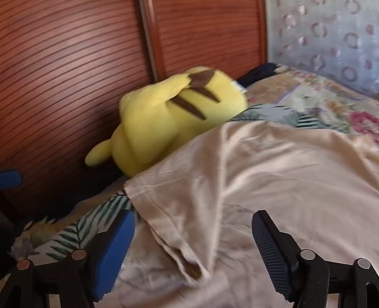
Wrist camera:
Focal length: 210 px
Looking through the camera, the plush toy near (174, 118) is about 49.4 centimeters away.
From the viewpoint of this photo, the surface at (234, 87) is 56.9 centimeters away.
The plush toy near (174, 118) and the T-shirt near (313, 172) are 34.7 centimeters apart.
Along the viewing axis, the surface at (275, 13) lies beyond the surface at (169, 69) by 82.4 centimeters.
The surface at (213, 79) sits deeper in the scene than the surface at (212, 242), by 36.3 centimeters.
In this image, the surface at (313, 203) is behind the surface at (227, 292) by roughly 4.8 centimeters.
